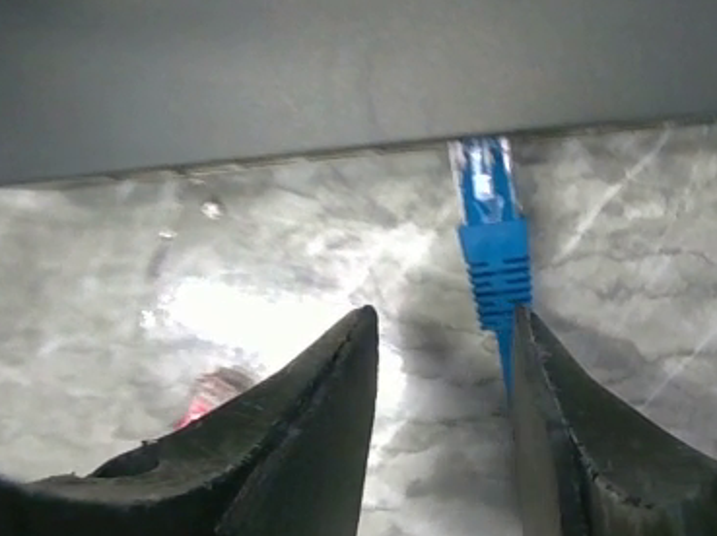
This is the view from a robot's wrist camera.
**Which lies at a shorter distance from the camera: pixel (32, 391) or pixel (459, 164)?**
Pixel (459, 164)

**Of the two, pixel (133, 323) and pixel (136, 55), which one is farther back?**
Pixel (133, 323)

**Pixel (150, 33): more than 7 cm from the lens or not?**
Yes

